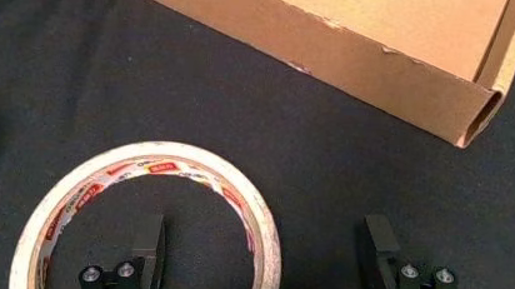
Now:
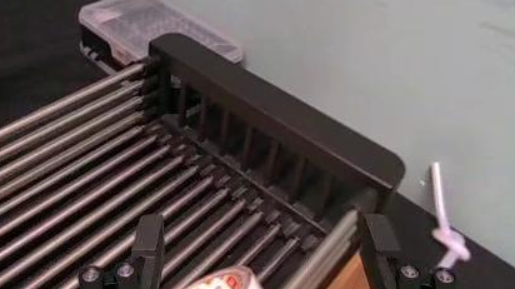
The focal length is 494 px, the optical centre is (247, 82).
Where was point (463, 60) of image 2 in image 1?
out of view
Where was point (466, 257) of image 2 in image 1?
out of view
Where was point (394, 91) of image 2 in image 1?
out of view
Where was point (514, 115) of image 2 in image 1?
out of view
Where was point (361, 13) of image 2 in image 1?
out of view
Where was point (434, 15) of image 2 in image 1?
out of view
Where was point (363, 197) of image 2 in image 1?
out of view
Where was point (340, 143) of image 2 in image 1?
out of view
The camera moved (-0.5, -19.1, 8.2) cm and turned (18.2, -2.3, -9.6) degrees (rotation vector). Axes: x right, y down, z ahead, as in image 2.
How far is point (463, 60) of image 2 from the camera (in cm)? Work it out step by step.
Same point in image 1: out of view, so can't triangulate
Estimated depth ≈ 34.1 cm
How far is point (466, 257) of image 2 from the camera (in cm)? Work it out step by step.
Same point in image 1: out of view, so can't triangulate
Estimated depth ≈ 35.1 cm
